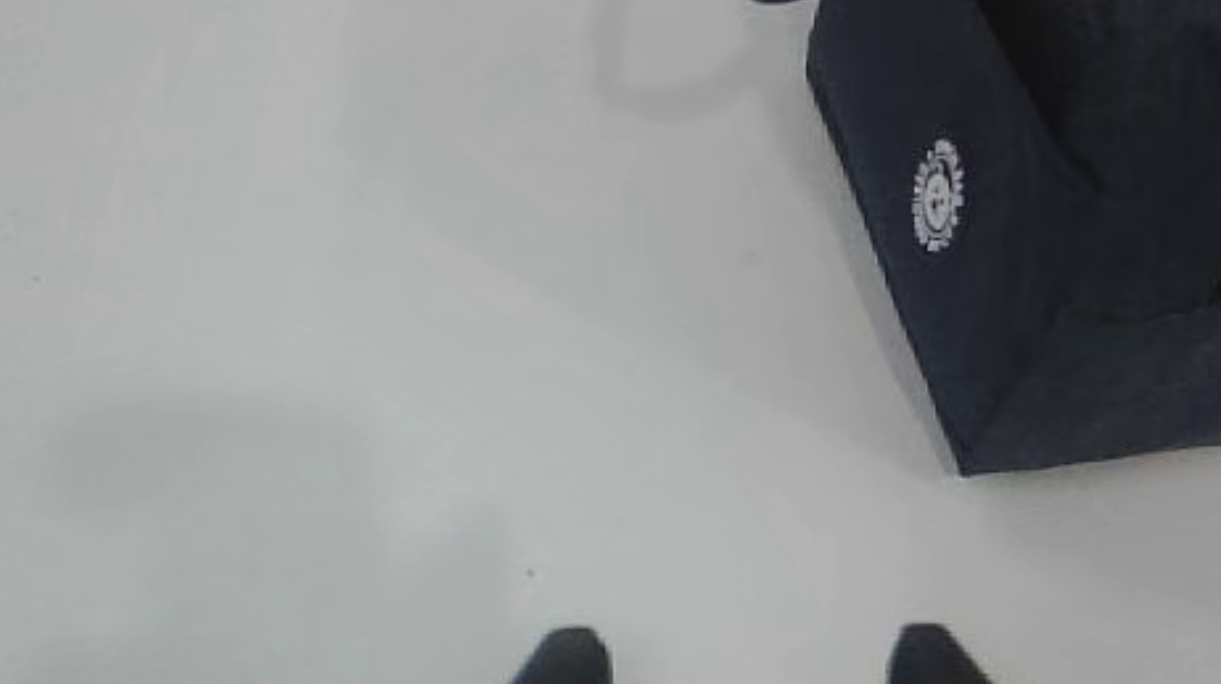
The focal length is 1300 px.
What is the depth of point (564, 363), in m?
0.426
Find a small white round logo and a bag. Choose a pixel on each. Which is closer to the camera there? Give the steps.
Small white round logo: at (936, 207), depth ≈ 39.1 cm
Bag: at (1153, 43), depth ≈ 28.6 cm
Compare the depths: 28.6 < 39.1
Closer: bag
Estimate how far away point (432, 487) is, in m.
0.396
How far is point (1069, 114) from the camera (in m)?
0.311
